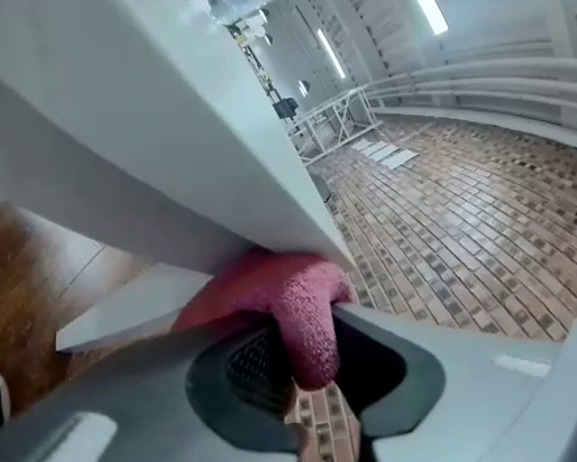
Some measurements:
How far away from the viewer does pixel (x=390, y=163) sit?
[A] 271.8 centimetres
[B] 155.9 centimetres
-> B
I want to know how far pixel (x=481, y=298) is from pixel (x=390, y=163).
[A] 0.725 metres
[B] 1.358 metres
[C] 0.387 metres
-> B
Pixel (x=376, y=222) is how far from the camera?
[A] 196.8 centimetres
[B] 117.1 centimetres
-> B
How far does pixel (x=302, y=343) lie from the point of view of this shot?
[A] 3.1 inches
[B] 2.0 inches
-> A
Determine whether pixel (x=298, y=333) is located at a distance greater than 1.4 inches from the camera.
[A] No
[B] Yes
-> B
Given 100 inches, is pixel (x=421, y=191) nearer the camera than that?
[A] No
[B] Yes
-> B
